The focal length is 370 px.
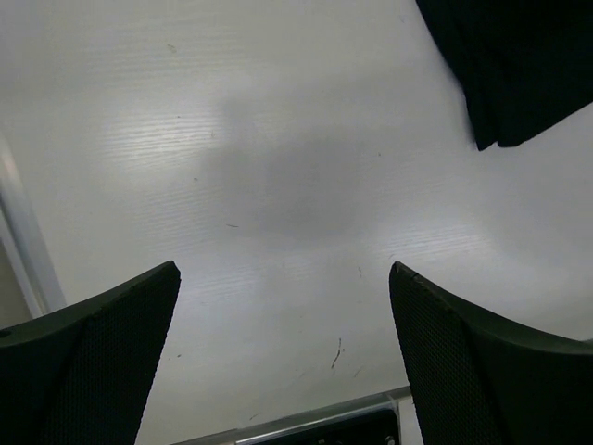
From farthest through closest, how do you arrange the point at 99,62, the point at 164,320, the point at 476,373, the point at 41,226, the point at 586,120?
the point at 586,120 > the point at 41,226 > the point at 99,62 > the point at 164,320 > the point at 476,373

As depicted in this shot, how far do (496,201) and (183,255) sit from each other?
345 millimetres

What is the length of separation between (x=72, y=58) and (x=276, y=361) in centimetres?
35.5

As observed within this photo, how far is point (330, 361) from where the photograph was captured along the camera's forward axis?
0.424 meters

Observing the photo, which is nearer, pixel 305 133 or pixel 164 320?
pixel 164 320

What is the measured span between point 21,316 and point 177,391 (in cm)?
17.6

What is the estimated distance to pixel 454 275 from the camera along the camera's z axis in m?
0.423

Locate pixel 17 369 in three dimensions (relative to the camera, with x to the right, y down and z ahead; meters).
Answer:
(-0.049, 0.025, 0.063)

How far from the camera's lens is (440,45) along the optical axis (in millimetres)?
350

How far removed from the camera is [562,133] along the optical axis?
15.74 inches

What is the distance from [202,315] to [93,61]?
0.258 m

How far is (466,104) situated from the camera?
1.207 feet

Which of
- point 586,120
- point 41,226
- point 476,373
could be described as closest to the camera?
point 476,373

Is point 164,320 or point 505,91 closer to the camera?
point 164,320

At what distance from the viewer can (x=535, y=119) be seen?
0.366 m

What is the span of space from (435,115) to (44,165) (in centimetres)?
37.4

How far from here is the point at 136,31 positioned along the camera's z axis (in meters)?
0.308

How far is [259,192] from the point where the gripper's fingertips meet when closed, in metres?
0.218

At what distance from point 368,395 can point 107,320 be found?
0.423 m

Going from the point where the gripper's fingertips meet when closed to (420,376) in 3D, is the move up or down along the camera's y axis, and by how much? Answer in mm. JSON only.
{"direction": "down", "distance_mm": 29}

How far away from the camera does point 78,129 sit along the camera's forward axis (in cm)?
31.9

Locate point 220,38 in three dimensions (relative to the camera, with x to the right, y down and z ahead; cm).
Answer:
(-6.8, -16.6, 32.0)

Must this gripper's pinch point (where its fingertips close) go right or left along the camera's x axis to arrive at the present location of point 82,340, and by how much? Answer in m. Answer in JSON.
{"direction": "left", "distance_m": 0.043}

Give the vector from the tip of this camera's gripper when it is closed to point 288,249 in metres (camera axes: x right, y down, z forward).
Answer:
(-0.002, 0.008, 0.231)

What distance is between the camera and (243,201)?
0.360m

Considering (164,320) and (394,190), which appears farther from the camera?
(394,190)

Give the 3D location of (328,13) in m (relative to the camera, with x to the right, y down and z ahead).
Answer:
(0.029, -0.194, 0.329)
